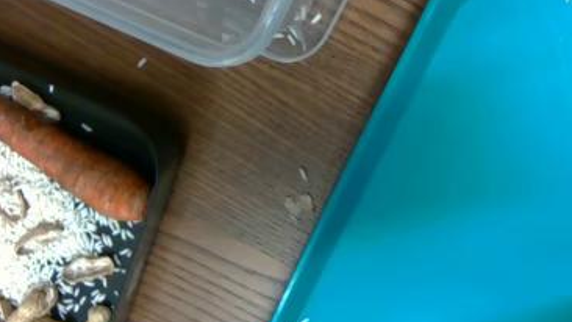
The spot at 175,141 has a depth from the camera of 29 cm.
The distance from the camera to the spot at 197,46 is 16 cm.
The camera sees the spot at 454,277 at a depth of 27 cm.
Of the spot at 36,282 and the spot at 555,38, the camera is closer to the spot at 555,38.
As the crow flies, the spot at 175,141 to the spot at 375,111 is 11 cm.
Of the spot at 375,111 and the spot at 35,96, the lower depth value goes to the spot at 375,111.
